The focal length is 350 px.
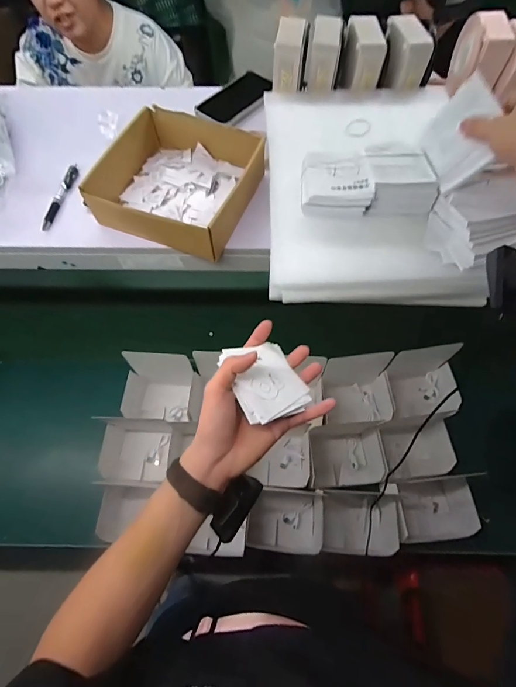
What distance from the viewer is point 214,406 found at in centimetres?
35.7

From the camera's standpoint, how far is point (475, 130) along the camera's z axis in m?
0.424

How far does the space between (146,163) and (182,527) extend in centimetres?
56.7

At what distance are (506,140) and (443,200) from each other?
0.292 ft

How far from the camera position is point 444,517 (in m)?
0.752

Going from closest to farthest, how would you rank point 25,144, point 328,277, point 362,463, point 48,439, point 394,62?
point 328,277, point 394,62, point 25,144, point 362,463, point 48,439

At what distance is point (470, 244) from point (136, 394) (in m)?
0.765

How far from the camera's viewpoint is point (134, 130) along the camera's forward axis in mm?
555

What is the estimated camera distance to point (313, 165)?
47.0 centimetres

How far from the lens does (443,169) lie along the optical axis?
45.4 cm

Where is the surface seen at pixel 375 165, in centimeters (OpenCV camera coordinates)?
(15.1, -23.0, 45.4)

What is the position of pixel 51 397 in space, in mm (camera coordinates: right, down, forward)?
(-588, 154, 1006)

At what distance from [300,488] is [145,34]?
1.340m

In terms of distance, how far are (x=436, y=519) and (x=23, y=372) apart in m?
1.096

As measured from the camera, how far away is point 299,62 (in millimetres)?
556

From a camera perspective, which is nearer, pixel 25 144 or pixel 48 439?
pixel 25 144

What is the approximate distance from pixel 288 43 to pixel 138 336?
0.815 metres

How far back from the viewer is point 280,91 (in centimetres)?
58.3

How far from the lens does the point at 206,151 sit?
1.947ft

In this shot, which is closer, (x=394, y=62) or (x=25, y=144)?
(x=394, y=62)

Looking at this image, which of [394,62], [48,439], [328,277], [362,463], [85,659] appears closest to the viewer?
[85,659]

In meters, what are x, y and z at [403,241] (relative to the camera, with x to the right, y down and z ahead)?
(0.192, -0.134, 0.463)

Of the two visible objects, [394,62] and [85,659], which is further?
[394,62]
